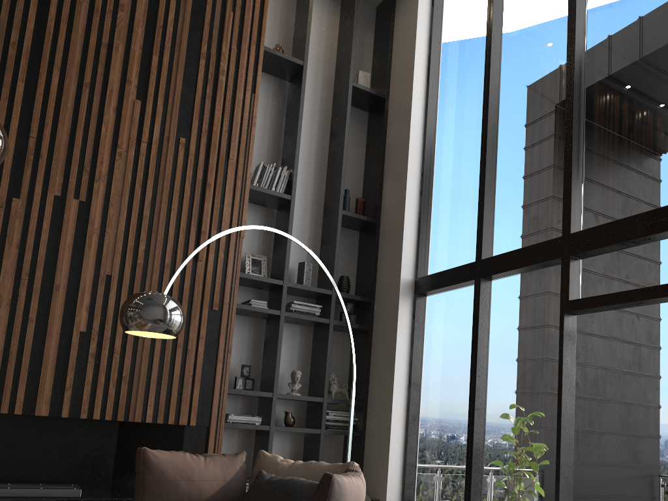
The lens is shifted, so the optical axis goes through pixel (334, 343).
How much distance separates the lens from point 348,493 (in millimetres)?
2806

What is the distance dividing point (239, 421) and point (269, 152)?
265 cm

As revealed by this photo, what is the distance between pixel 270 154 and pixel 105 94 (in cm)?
165

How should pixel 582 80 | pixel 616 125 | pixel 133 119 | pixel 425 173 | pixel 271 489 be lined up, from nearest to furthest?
pixel 271 489
pixel 616 125
pixel 582 80
pixel 133 119
pixel 425 173

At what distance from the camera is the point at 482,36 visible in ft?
17.0

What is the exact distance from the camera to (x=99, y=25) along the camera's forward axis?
14.6ft

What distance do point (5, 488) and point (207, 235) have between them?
7.88ft

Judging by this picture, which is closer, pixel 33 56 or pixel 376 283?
pixel 33 56

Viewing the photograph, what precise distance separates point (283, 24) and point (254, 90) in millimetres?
1266

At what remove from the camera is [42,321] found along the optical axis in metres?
4.10

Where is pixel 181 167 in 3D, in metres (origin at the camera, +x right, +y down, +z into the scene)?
(-1.25, -1.44, 4.67)

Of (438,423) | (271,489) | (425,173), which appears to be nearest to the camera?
(271,489)

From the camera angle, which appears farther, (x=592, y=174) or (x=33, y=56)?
(x=33, y=56)

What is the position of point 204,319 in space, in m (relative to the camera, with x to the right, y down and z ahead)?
(-1.05, -0.20, 4.65)

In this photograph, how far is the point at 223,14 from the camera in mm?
4971

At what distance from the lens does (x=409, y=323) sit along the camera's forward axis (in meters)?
5.34

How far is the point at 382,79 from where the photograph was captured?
605 centimetres

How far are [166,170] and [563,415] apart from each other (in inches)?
138

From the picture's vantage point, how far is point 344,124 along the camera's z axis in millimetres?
5706

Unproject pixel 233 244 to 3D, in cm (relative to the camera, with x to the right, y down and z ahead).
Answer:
(-85, -83, 483)

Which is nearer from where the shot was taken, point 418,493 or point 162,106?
point 162,106

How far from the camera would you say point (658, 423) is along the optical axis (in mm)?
8017

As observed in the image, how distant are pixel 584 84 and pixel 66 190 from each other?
385 cm
